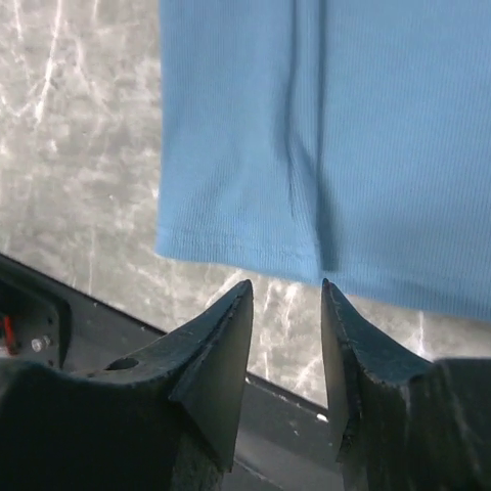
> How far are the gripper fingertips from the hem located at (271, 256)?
~0.073 m
